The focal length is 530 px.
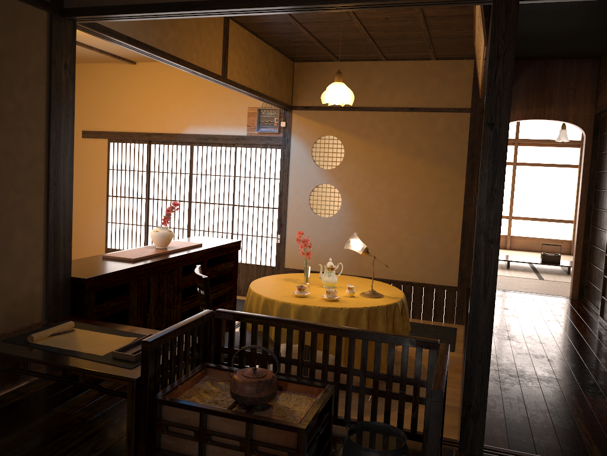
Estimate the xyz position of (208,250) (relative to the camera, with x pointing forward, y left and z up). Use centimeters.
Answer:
(453, 81, -32)

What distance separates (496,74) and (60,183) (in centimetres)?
236

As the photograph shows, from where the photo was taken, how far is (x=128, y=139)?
24.1ft

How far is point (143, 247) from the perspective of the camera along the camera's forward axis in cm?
426

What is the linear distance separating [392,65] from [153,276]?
12.8 ft

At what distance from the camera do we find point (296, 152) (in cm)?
662

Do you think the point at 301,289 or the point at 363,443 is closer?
the point at 363,443

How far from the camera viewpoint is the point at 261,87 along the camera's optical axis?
5649mm

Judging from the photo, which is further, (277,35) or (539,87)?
(539,87)

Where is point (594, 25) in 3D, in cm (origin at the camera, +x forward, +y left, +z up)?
(443, -245, 158)

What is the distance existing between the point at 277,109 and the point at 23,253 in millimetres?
4320

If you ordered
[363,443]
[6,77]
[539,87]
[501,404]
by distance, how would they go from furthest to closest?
[539,87], [501,404], [6,77], [363,443]

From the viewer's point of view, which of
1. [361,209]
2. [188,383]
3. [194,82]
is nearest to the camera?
[188,383]

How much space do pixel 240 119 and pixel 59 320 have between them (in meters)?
4.37

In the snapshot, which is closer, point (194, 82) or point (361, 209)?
point (361, 209)

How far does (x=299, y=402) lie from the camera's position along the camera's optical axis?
7.22ft

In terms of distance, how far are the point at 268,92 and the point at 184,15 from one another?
123 inches

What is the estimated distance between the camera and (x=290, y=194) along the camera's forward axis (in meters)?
6.67

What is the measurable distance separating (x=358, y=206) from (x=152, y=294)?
3.23 m

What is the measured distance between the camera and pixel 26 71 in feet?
8.93

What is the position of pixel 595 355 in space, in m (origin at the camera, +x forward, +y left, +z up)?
(3.84, -2.13, -1.04)

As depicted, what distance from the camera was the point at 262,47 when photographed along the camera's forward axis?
560 centimetres

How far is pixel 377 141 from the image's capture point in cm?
630
